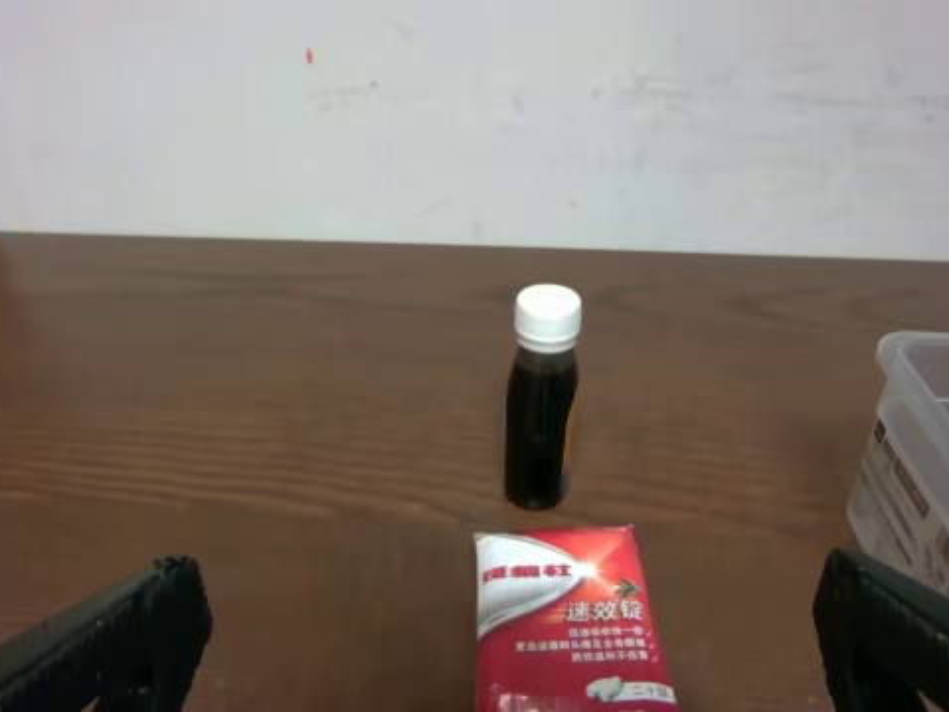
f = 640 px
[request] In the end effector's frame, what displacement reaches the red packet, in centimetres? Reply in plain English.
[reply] About 2.6 cm to the right, 12.1 cm down and 9.2 cm forward.
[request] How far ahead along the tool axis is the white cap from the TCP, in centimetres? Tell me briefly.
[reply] Around 19.3 cm forward.
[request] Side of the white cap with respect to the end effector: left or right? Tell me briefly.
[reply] Right, no doubt.
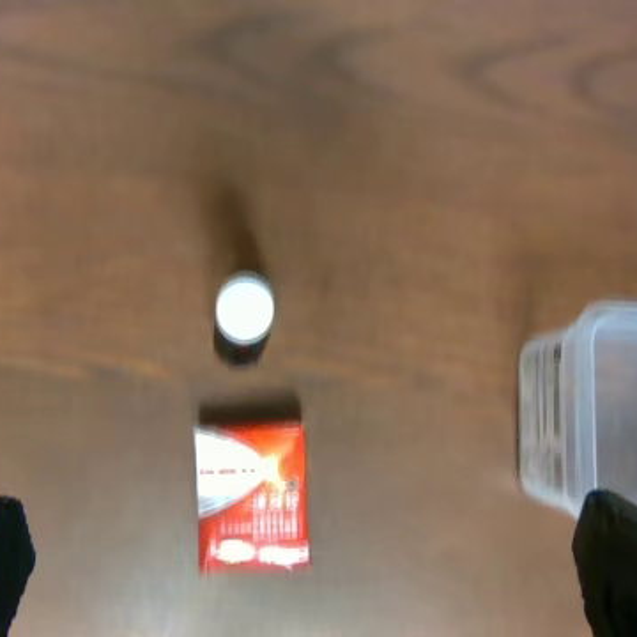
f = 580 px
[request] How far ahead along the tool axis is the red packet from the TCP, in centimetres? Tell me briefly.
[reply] Around 21.3 cm forward.
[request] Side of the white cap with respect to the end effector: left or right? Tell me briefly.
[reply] Left, no doubt.
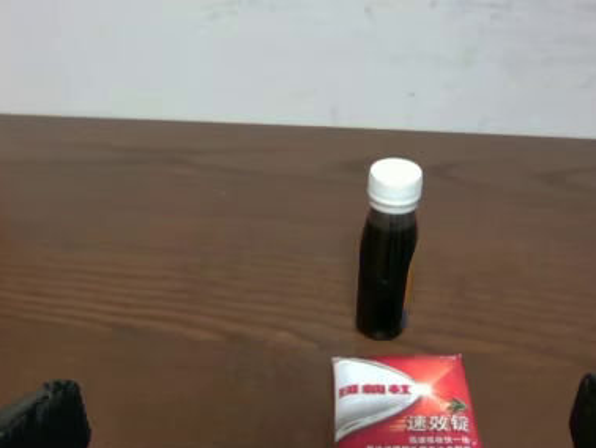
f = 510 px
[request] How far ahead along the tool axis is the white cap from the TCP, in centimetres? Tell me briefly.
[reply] Around 19.2 cm forward.
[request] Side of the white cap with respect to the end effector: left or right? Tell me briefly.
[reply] Right, no doubt.
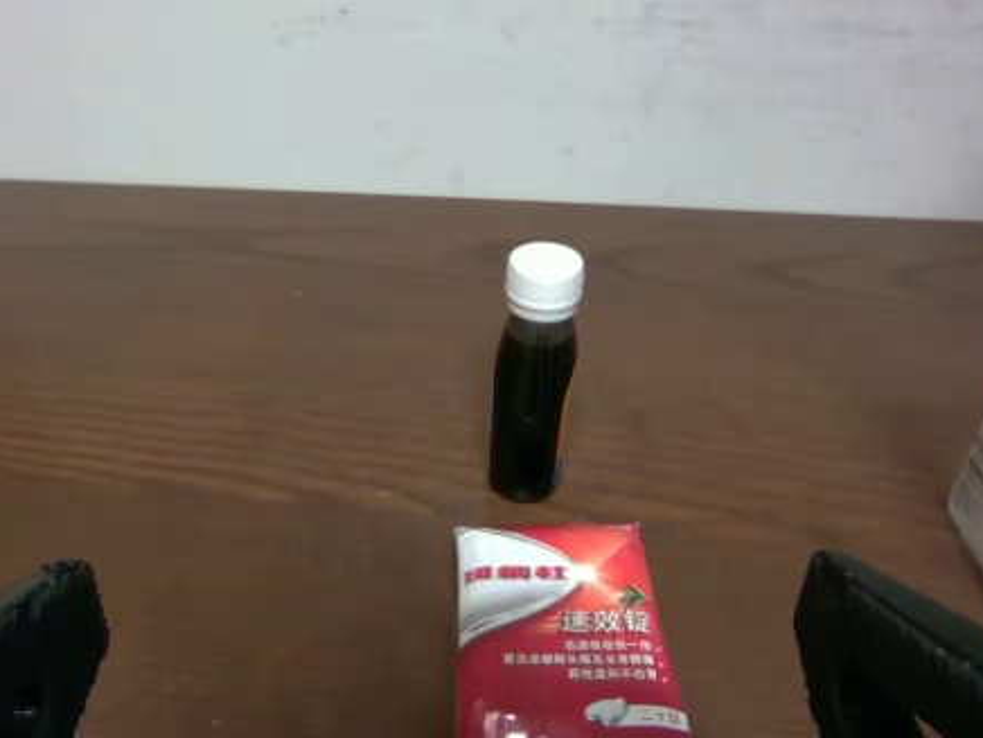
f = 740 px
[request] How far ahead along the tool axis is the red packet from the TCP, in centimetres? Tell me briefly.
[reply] Around 8.6 cm forward.
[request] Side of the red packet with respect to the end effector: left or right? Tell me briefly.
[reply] Right, no doubt.
